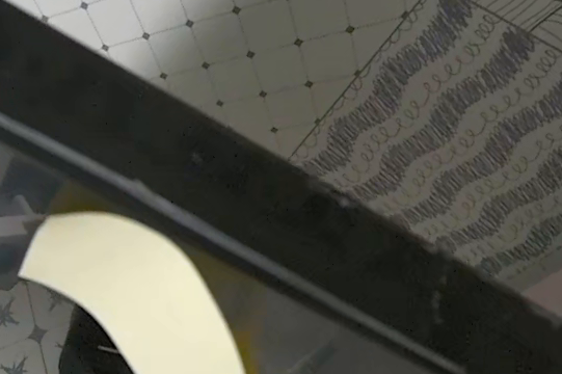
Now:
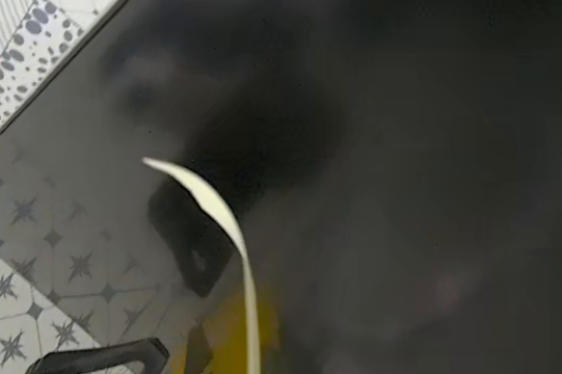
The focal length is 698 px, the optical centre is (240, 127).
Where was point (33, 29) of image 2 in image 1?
out of view
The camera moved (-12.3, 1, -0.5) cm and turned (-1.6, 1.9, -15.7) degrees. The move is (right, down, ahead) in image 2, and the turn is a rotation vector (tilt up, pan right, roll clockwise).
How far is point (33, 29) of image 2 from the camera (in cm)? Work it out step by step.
Match in image 1: out of view, so can't triangulate
Depth ~ 78.0 cm
